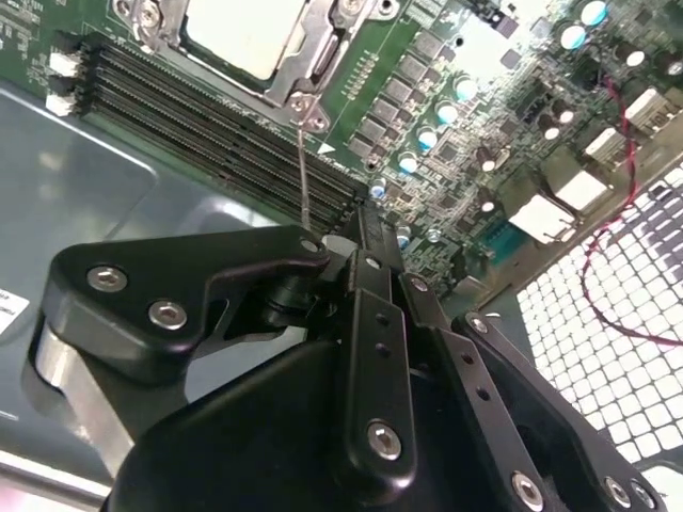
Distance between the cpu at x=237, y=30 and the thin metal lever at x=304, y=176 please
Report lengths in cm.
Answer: 7.1 centimetres
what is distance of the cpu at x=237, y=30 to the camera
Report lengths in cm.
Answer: Approximately 17.1 centimetres.
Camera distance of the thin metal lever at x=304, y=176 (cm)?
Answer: Estimated at 21.3 centimetres.
